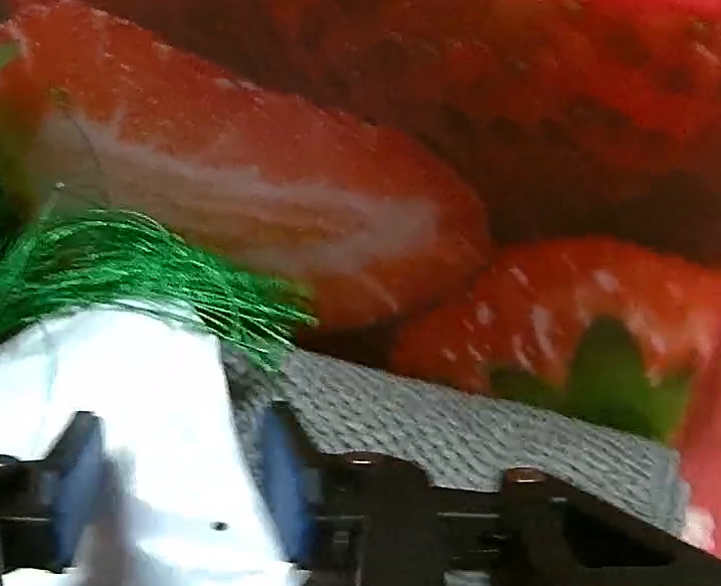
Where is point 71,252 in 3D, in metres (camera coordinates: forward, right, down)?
(0.201, -0.081, -0.011)

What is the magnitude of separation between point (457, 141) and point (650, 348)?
0.07m

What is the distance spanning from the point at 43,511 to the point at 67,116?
0.13 metres

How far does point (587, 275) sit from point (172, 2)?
10.9 centimetres

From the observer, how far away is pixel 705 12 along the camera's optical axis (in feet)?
0.37

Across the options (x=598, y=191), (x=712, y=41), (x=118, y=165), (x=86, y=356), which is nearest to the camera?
(x=712, y=41)

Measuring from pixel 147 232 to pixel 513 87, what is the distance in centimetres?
11.3

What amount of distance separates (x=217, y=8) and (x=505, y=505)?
114 millimetres

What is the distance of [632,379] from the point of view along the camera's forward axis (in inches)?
6.97

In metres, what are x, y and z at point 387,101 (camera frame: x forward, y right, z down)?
(0.151, 0.006, -0.039)

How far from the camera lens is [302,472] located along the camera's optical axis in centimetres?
10.8

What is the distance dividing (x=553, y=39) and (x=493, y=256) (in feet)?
0.18

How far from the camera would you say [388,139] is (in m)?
0.16

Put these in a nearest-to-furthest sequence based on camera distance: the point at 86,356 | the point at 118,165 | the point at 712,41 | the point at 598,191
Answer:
1. the point at 712,41
2. the point at 598,191
3. the point at 86,356
4. the point at 118,165

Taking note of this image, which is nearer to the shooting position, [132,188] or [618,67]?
[618,67]

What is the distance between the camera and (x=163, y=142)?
18.3 centimetres

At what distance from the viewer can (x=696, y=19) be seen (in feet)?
0.38

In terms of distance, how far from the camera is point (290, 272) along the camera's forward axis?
19.8cm

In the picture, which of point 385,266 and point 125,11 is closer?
point 125,11

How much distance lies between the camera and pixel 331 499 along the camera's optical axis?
0.326ft

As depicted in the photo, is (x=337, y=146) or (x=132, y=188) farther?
(x=132, y=188)

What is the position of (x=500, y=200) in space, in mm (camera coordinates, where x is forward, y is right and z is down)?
(158, 30, -19)

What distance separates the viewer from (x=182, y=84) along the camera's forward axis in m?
0.17
